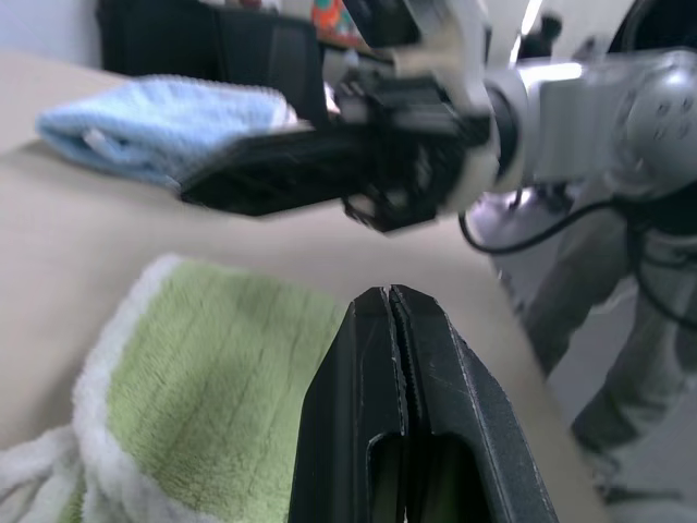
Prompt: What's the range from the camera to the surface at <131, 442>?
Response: It's 0.13 meters away.

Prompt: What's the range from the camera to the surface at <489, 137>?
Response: It's 0.16 meters away.

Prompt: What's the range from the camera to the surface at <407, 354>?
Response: It's 0.07 meters away.

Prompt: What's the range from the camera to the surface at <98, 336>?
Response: It's 0.17 meters away.

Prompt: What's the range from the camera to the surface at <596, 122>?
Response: It's 0.20 meters away.

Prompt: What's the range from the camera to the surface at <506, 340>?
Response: It's 0.25 meters away.

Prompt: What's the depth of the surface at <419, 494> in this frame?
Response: Around 0.06 meters.

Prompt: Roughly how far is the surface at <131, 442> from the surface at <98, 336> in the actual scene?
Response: The distance is about 0.06 meters.

